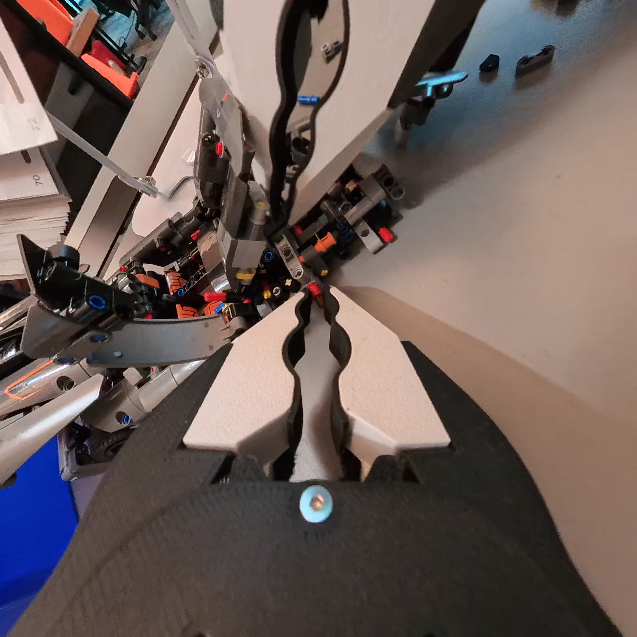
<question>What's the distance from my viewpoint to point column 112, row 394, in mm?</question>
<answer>153 mm</answer>
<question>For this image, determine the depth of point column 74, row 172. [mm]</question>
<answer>905 mm</answer>
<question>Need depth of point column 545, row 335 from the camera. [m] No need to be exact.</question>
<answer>0.11 m</answer>
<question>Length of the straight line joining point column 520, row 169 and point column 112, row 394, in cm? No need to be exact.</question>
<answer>25 cm</answer>
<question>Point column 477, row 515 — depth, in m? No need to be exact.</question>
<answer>0.05 m</answer>
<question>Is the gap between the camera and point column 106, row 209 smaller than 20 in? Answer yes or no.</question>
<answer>yes</answer>
